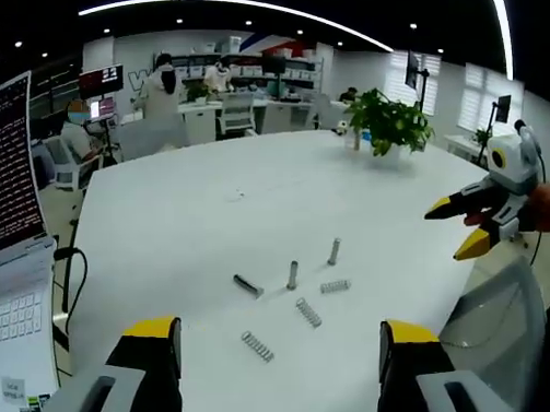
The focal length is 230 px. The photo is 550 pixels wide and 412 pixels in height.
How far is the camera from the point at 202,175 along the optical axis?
2.547ft

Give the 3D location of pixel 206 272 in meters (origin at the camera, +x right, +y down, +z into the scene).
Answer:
(-0.127, 0.120, 0.397)

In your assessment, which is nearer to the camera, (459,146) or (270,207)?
(270,207)

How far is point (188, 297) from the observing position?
0.34m

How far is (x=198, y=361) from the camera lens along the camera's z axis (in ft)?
0.82

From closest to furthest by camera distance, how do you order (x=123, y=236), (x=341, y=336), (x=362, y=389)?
1. (x=362, y=389)
2. (x=341, y=336)
3. (x=123, y=236)

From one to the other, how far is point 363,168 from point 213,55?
17.991ft

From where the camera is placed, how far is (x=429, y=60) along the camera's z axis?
395.9 cm

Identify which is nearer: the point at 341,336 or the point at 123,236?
the point at 341,336

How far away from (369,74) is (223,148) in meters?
6.33

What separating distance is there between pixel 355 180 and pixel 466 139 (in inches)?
160.63

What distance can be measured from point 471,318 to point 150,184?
0.95 metres

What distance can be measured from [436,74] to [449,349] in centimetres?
619.9

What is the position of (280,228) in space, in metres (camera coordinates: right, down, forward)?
(0.012, 0.052, 0.522)

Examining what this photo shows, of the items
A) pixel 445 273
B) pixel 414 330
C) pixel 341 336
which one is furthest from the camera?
pixel 445 273

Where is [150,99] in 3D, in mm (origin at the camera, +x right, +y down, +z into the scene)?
(-1311, -1120, 1991)

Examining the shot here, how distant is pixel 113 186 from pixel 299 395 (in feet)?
2.81

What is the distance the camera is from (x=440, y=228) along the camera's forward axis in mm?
541

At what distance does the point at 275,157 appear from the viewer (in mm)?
956

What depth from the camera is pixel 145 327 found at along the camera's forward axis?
81 millimetres

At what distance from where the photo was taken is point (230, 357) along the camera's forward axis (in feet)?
0.85

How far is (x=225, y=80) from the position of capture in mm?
3992

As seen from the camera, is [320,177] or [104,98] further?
[104,98]
